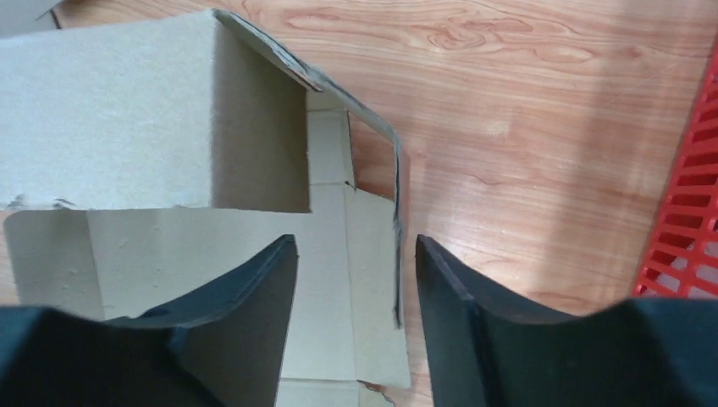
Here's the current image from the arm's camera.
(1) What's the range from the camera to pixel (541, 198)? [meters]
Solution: 0.300 m.
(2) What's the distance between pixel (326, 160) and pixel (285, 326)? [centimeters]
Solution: 21.2 cm.
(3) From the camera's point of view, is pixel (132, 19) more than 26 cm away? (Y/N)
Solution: Y.
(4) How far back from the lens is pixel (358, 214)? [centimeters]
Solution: 32.3 cm.
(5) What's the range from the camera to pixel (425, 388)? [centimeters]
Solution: 32.5 cm.
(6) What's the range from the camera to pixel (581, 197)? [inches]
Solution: 11.6 in.
